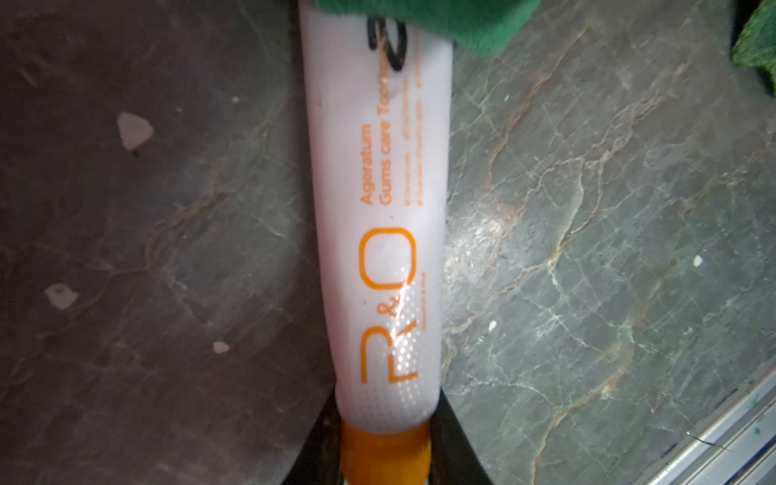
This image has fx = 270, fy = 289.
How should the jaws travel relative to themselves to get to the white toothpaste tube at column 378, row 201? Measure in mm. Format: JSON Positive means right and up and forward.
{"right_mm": -2, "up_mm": 66, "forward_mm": 0}

